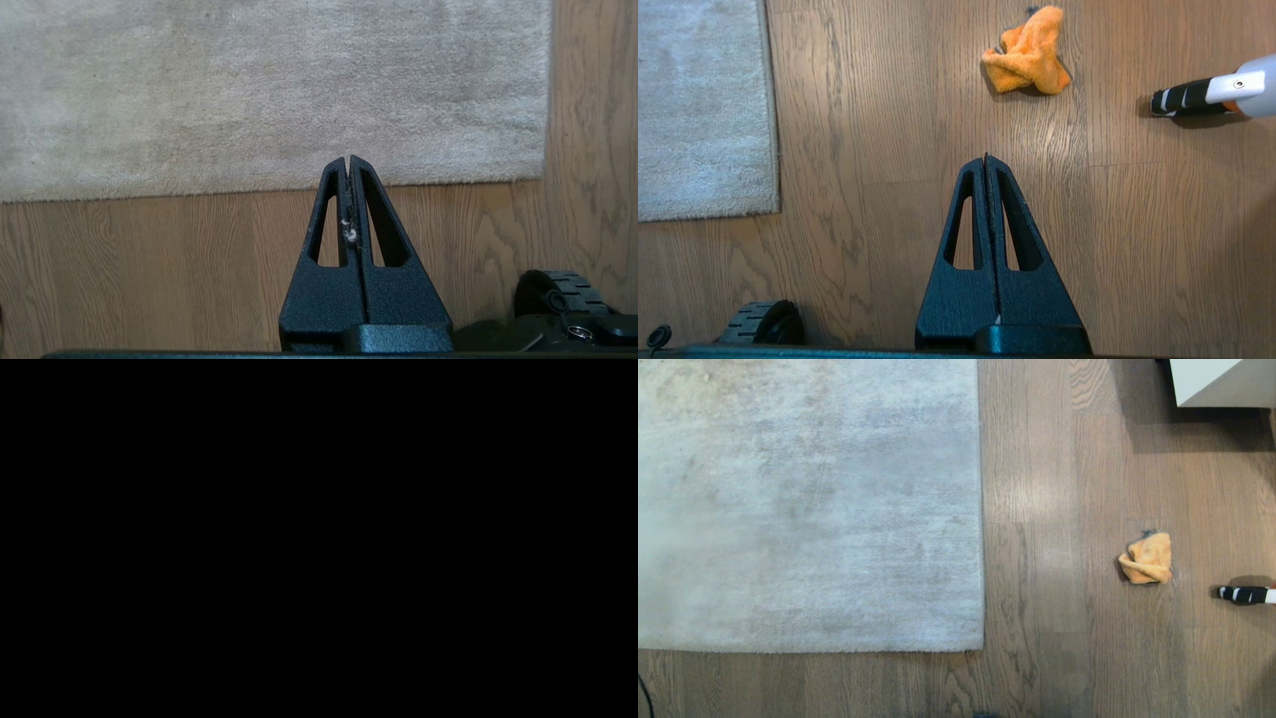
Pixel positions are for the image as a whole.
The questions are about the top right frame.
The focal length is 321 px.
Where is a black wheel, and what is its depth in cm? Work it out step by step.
Location: (762, 321)
Opposite edges: (730, 321), (802, 322)
Apparent size = √((802 − 730)² + (322 − 321)²) = 72 px
Actual size ≈ 11.2 cm
Depth = focal length × actual size / apparent size = 321 × 11.2 / 72 = 49.9 cm
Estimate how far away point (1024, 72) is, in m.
0.45
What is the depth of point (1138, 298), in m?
0.53
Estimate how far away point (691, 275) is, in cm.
56.1
